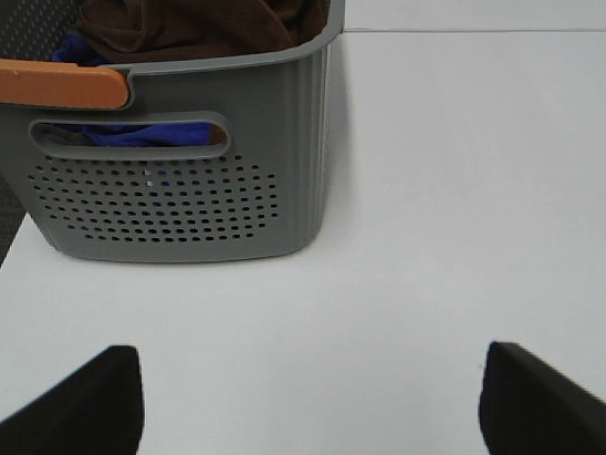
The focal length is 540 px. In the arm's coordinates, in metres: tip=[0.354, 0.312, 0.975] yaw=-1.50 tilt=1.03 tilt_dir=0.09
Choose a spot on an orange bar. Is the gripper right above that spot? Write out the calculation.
Orange bar: at (42, 81)
Where the gripper would land: below the image
Gap right in the image ≈ -0.147 m
Gap up in the image ≈ 0.204 m
Image right, in the arm's axes = (cos(yaw), sin(yaw)) = (cos(-1.50), sin(-1.50)) = (0.071, -0.997)
Image up, in the arm's axes = (-sin(yaw), cos(yaw)) = (0.997, 0.071)
Move = gap right · image right + gap up · image up = -0.147 · (0.071, -0.997) + 0.204 · (0.997, 0.071) = (0.193, 0.161) m
Target = tip + move = (0.354, 0.312) + (0.193, 0.161) = (0.547, 0.473) m
Distance to move = √(0.193² + 0.161²) = 0.251 m
Lined up (within 0.02 m)? 0.251 ≥ 0.02, so no
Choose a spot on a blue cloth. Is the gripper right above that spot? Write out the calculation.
Blue cloth: at (142, 133)
Where the gripper would land: below the image
Gap right in the image ≈ -0.136 m
Gap up in the image ≈ 0.285 m
Image right, in the arm's axes = (cos(yaw), sin(yaw)) = (cos(-1.50), sin(-1.50)) = (0.071, -0.997)
Image up, in the arm's axes = (-sin(yaw), cos(yaw)) = (0.997, 0.071)
Move = gap right · image right + gap up · image up = -0.136 · (0.071, -0.997) + 0.285 · (0.997, 0.071) = (0.274, 0.156) m
Target = tip + move = (0.354, 0.312) + (0.274, 0.156) = (0.628, 0.468) m
Distance to move = √(0.274² + 0.156²) = 0.315 m
Lined up (within 0.02 m)? 0.315 ≥ 0.02, so no
